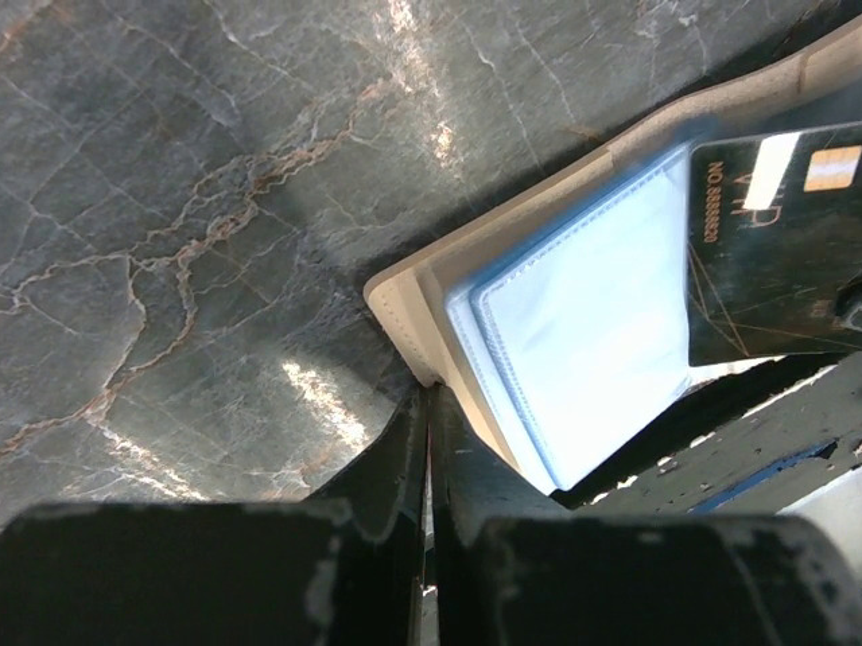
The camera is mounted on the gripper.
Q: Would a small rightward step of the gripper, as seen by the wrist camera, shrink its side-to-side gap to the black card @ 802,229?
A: Yes.
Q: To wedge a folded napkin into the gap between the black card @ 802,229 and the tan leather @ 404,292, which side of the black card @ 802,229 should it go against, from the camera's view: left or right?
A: Left.
